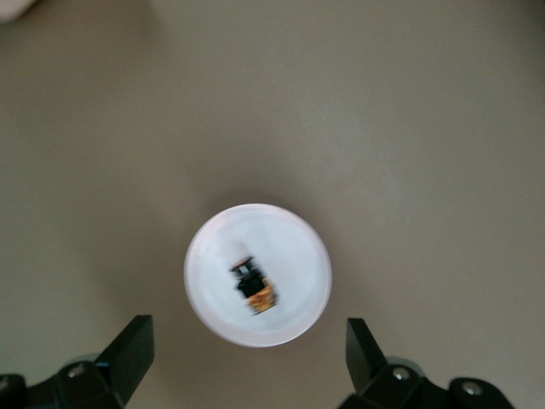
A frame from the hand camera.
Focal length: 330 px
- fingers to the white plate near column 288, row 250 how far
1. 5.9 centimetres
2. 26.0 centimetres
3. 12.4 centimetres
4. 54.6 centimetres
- 2
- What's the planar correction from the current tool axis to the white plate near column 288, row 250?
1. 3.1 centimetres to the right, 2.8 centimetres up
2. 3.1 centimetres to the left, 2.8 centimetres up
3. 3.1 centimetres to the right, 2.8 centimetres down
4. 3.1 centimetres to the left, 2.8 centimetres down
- 3
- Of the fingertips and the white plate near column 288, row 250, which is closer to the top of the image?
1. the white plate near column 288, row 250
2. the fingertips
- 1
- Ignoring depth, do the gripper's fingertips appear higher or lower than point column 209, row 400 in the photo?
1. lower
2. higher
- 2
